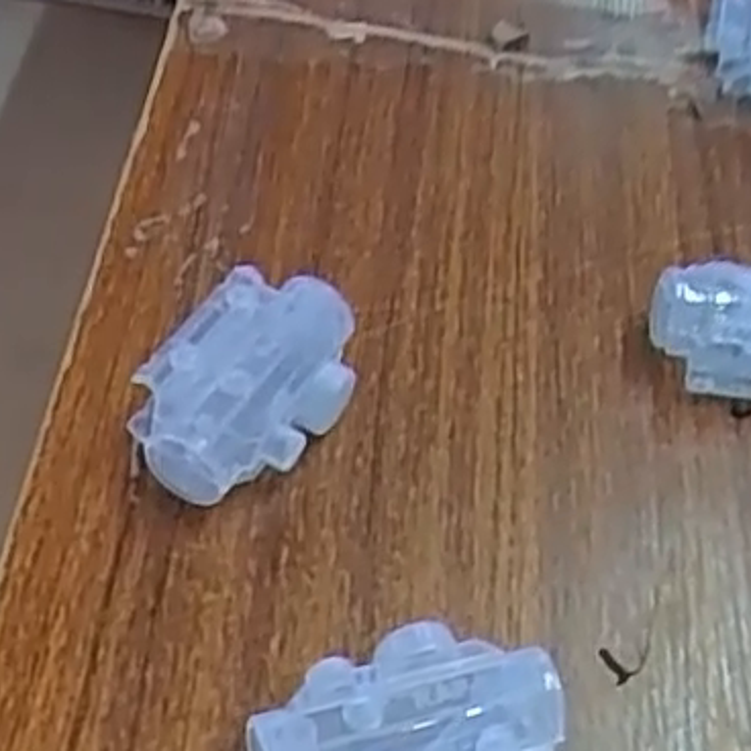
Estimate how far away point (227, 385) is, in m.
0.330
